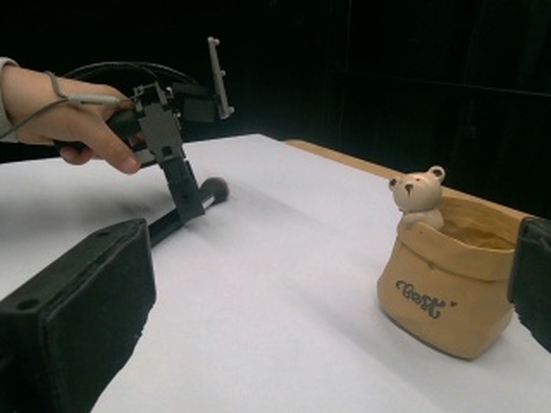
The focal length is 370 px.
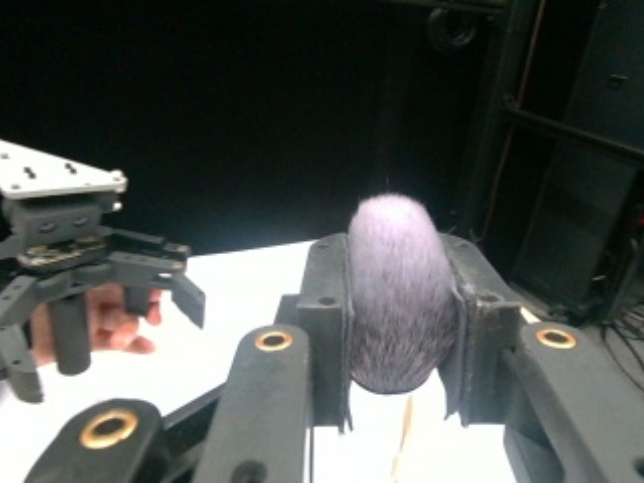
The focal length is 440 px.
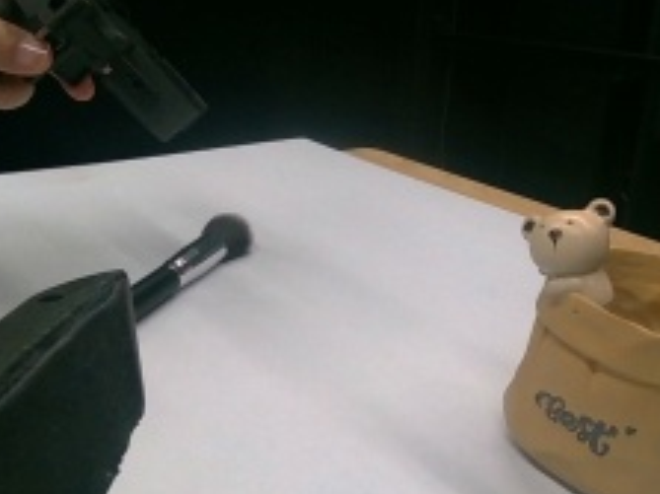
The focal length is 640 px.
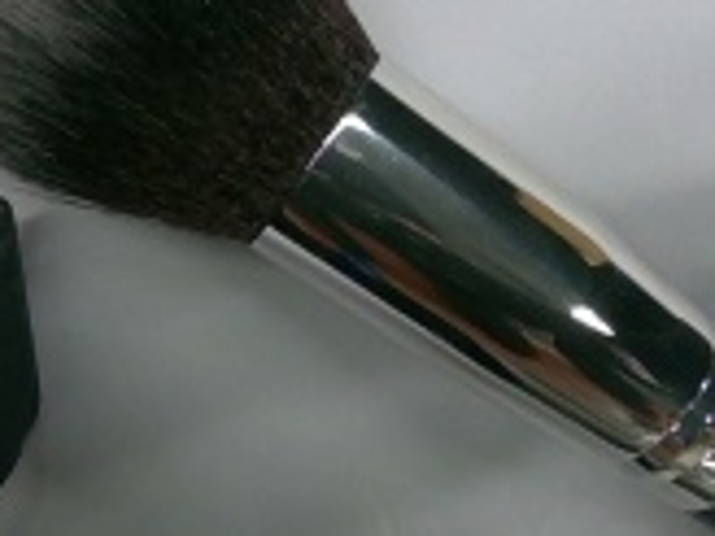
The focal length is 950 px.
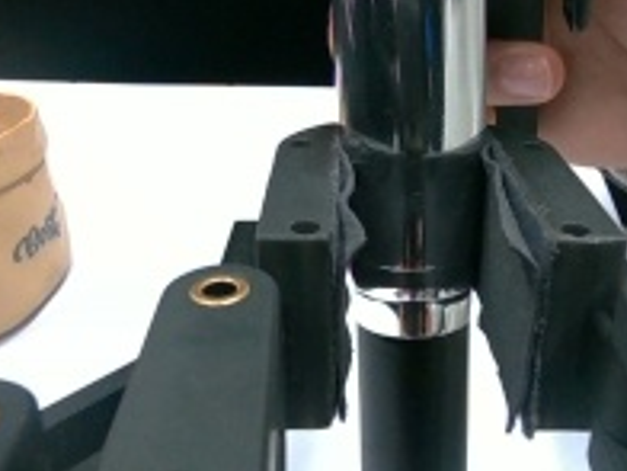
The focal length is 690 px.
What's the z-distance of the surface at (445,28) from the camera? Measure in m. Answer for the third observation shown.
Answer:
About 1.544 m.
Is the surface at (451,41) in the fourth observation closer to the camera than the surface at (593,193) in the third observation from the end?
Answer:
Yes.
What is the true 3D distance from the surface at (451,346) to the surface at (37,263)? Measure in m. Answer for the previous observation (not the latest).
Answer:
About 0.042 m.
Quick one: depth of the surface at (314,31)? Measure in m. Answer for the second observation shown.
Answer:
About 1.148 m.
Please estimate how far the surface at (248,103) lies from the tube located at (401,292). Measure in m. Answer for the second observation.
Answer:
About 1.161 m.
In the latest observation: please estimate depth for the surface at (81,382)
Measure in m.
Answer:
About 0.258 m.
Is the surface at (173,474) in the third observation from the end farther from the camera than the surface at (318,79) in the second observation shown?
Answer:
No.
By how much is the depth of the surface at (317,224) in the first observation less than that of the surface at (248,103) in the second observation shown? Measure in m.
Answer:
0.777 m.
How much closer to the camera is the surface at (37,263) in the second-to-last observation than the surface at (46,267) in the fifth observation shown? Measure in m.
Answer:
0.198 m.
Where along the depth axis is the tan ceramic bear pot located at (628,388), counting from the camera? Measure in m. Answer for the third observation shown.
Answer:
About 0.203 m.
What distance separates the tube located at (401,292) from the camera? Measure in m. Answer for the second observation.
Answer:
About 0.086 m.
